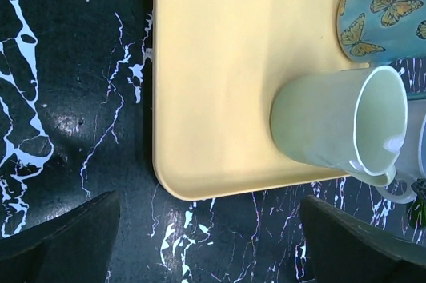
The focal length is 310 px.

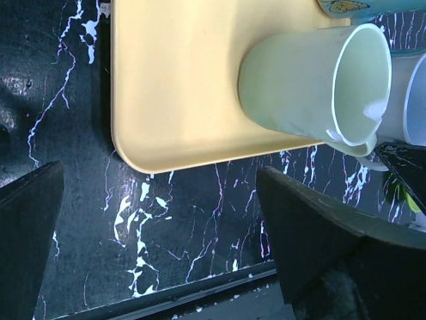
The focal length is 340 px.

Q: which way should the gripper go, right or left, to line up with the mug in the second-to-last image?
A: right
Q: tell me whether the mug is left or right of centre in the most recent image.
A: right
